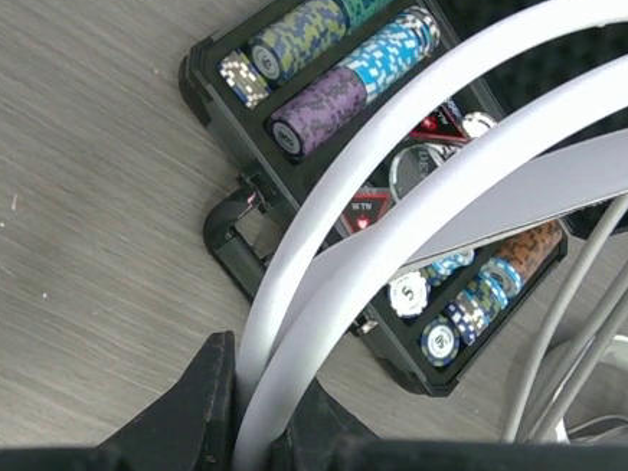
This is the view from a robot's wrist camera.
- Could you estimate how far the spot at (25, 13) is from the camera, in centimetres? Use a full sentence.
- The distance between the lens and the spot at (25, 13) is 43.1 cm.
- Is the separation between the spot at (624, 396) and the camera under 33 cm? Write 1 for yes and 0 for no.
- 0
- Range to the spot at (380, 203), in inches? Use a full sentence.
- The range from the camera to the spot at (380, 203) is 19.6 in.
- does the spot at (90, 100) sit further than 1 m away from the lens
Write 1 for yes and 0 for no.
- 0
